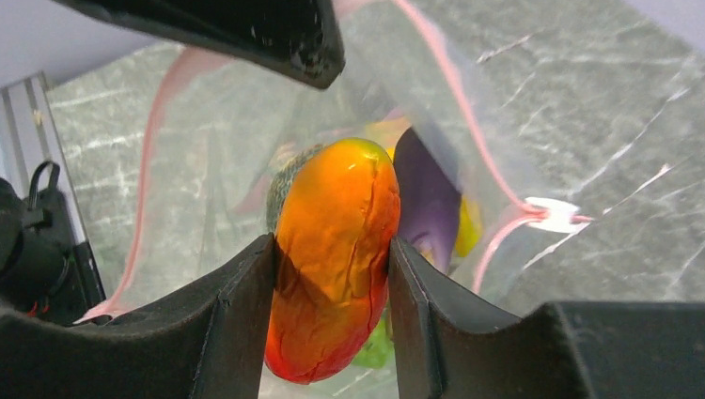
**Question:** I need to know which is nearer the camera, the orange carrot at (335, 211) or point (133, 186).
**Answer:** orange carrot at (335, 211)

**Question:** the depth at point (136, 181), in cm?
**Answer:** 44.7

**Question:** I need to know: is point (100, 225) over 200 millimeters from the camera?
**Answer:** Yep

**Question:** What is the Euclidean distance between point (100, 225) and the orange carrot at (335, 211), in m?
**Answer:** 0.396

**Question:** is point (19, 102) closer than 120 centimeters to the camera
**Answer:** Yep

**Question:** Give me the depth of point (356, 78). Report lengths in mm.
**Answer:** 494

